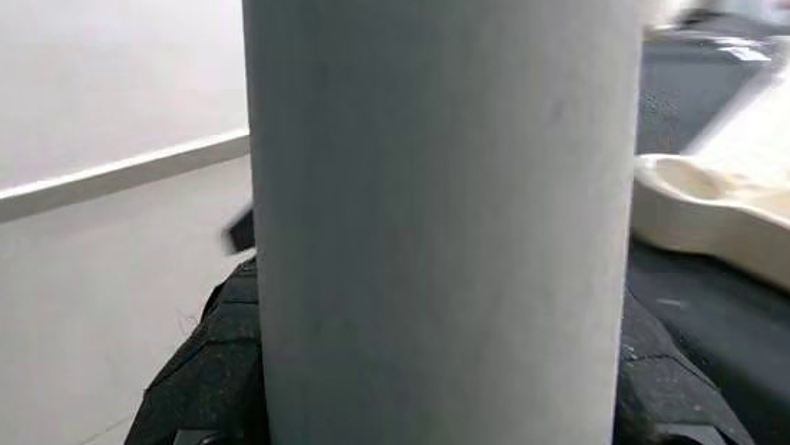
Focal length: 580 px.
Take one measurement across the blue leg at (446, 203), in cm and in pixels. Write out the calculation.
Actual size ≈ 3.8 cm
Edge pixels: (255, 203), (630, 203)
Size in pixels = 630 - 255 = 375 px
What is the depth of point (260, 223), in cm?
6.0
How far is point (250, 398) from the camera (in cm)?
6.3
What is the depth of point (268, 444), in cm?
6.3
